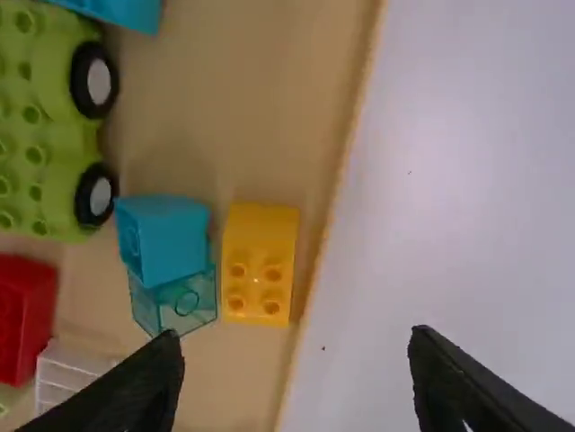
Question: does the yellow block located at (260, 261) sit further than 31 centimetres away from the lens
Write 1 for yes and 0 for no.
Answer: 0

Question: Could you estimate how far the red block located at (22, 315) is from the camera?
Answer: roughly 17.4 centimetres

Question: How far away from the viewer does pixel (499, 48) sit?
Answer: roughly 14.0 centimetres

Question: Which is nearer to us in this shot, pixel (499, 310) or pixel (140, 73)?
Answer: pixel (140, 73)

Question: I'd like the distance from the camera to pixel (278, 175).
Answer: roughly 16.2 centimetres

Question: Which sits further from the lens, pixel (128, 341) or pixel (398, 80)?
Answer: pixel (128, 341)

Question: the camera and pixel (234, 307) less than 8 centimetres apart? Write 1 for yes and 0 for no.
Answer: 0

